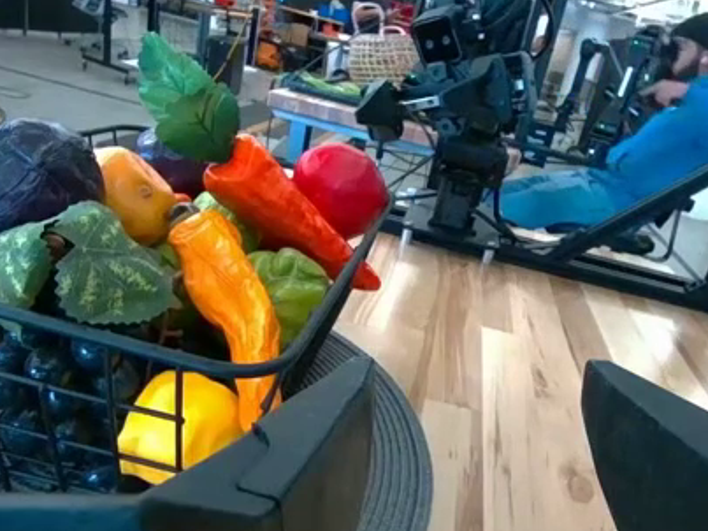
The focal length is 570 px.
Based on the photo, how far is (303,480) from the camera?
0.07 metres

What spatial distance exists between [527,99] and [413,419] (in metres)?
0.39

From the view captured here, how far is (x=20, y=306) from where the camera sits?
0.21 metres

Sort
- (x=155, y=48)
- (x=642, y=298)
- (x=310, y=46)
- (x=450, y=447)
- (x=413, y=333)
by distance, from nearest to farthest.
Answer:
(x=155, y=48) < (x=450, y=447) < (x=413, y=333) < (x=642, y=298) < (x=310, y=46)

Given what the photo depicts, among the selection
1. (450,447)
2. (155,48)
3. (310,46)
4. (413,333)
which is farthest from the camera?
(310,46)

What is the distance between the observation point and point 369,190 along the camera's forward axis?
0.39 m

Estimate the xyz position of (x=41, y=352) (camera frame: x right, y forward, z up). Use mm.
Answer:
(-111, 220, -31)

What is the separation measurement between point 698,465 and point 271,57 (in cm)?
446.5

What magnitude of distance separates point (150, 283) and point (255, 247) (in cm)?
12.0

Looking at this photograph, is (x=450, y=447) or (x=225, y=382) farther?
(x=450, y=447)

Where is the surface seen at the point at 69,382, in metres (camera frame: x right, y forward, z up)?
(-0.103, 0.223, -0.043)

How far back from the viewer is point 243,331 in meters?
0.26

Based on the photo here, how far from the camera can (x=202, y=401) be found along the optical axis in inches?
9.21

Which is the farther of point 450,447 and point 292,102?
point 292,102

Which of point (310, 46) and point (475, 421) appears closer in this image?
point (475, 421)

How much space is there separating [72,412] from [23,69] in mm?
4813

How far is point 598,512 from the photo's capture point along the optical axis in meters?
0.32

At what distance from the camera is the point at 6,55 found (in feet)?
14.51

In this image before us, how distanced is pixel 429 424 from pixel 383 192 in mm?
162

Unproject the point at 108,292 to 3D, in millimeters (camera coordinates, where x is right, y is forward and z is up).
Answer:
(-87, 217, -10)

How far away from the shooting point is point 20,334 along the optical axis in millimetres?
221

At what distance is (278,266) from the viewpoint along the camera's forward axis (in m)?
0.31

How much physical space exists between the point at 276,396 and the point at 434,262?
0.44 metres
